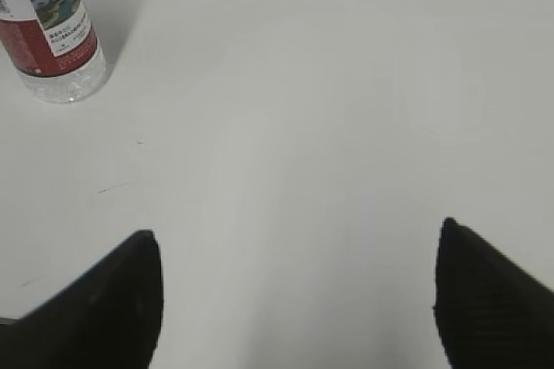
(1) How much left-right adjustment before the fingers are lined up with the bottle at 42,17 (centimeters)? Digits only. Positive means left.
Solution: +16.8
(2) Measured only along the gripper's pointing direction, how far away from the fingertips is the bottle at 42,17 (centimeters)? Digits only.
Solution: 26.4
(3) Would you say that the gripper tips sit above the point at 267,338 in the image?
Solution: yes
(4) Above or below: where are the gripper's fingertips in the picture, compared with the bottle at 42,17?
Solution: below
